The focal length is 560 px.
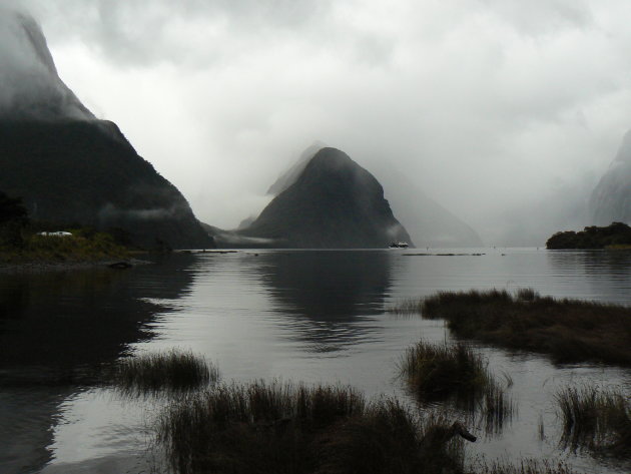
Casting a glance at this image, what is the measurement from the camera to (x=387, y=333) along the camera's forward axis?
97.2 ft

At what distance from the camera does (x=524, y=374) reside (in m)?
19.5

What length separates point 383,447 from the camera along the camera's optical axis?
9.92 m

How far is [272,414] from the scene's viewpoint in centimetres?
1295

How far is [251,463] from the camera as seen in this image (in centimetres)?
952

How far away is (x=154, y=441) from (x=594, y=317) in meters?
22.7

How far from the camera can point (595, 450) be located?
11.9m

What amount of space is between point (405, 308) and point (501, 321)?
39.9 feet

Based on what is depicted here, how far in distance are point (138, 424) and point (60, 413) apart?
241 cm

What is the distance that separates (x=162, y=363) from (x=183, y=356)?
2.48 ft

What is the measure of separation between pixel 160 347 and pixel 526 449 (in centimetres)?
1717

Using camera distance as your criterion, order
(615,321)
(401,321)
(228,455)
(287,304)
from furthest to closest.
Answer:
1. (287,304)
2. (401,321)
3. (615,321)
4. (228,455)

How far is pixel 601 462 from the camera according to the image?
11.4 metres

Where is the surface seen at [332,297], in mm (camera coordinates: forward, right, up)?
(52250, 1544, -5615)

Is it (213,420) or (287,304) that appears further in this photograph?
(287,304)

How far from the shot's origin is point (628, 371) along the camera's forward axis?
19.4 meters

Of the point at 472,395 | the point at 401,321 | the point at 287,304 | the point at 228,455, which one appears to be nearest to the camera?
the point at 228,455

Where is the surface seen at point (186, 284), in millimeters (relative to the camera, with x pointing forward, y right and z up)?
(67062, -15435, -5646)

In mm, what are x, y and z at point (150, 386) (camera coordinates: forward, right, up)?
(17594, -5184, -4695)

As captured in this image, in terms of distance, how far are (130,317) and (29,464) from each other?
25.3m

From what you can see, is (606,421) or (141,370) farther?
(141,370)

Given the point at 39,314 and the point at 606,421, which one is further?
the point at 39,314

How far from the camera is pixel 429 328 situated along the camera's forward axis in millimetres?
31766
